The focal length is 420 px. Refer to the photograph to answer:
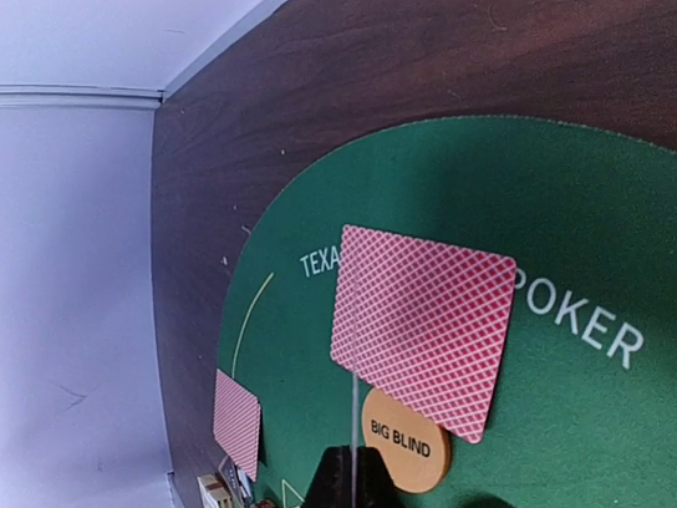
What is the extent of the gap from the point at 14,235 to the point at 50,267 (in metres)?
0.08

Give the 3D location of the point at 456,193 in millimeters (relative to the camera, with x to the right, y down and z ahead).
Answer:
(39, -20, 134)

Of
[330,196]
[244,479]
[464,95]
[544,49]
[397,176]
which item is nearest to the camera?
[544,49]

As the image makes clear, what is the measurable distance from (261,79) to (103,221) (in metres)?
0.48

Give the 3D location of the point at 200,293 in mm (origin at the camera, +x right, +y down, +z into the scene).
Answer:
(-132, 38, 390)

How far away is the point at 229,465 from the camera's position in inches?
12.83

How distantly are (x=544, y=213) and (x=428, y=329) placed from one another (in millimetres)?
59

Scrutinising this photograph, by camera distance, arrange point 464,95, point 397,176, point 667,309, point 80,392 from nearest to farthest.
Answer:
point 667,309
point 464,95
point 397,176
point 80,392

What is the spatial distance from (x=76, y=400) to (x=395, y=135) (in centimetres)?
75.0

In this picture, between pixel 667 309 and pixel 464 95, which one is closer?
pixel 667 309

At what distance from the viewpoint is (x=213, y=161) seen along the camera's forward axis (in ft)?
1.13

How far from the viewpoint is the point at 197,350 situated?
420mm

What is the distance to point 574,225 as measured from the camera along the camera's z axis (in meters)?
0.10

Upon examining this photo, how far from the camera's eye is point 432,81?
14.1 centimetres

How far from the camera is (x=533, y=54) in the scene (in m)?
0.11

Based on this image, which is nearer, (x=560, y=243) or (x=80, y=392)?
(x=560, y=243)

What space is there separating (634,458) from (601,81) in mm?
101

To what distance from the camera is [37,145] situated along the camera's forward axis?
1.742 ft

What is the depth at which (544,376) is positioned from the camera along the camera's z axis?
110 millimetres

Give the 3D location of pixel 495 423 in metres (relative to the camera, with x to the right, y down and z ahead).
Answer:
(0.051, 0.056, 0.124)

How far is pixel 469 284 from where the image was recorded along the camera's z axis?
5.15 inches

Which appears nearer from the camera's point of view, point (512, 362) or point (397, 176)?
point (512, 362)

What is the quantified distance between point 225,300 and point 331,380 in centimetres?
15.0
